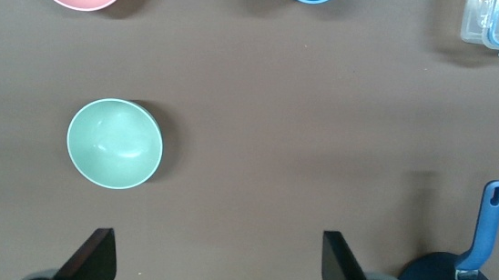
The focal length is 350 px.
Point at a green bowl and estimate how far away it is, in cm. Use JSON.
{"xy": [114, 138], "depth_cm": 54.5}
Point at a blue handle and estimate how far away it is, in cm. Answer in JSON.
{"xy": [474, 258], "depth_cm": 51.5}
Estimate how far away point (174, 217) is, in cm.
58.9
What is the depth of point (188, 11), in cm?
51.3
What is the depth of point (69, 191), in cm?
57.5
